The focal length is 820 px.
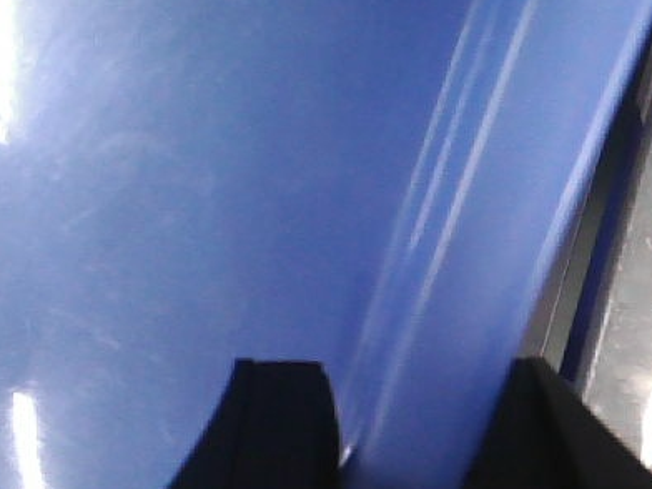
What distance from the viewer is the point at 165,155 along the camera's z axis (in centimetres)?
16.7

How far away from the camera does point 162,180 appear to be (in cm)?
16.8

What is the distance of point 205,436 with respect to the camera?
0.094m

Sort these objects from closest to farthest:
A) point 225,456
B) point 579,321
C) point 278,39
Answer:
point 225,456, point 278,39, point 579,321

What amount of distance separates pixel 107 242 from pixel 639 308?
0.444ft

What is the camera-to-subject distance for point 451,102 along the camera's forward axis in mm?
158

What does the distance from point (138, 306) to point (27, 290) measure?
0.023m

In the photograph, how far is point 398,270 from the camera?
0.524 feet

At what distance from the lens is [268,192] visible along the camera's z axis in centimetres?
16.7

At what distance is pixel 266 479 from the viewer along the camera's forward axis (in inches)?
3.34

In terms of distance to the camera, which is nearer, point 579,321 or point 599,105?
point 599,105

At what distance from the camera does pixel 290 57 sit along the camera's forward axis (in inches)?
6.42

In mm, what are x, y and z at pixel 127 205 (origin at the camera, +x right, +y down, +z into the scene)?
(-40, -8, 170)

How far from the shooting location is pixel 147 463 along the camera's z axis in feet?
0.591

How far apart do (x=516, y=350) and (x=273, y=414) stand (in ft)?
0.102

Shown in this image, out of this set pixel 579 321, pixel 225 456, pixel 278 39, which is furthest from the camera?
pixel 579 321

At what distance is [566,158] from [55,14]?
0.109 m

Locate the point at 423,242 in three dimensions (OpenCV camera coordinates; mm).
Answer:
(19, 0, 156)

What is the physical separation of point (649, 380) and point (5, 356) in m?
0.154

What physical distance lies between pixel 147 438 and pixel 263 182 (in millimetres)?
60

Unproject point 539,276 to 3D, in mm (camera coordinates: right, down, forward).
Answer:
(27, 4, 104)

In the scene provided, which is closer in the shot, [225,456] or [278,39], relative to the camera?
[225,456]

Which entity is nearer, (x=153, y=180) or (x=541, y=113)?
(x=541, y=113)
